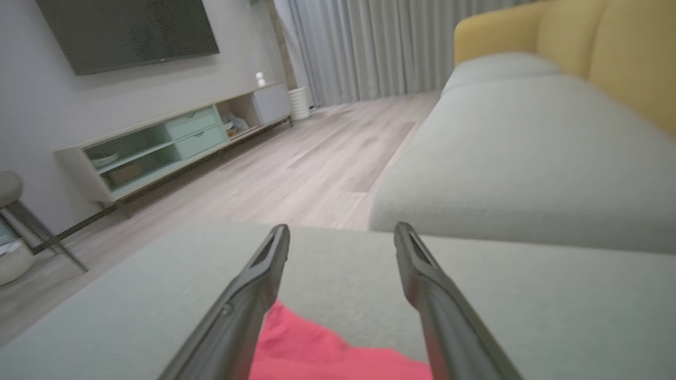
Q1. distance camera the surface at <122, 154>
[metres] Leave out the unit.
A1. 1.72

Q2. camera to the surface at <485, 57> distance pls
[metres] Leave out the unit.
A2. 1.98

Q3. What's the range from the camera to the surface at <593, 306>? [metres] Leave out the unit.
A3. 0.20

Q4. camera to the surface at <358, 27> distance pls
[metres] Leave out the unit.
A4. 3.11

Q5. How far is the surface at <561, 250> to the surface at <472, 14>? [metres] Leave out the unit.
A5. 3.35

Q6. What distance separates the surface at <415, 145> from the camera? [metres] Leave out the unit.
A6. 0.67

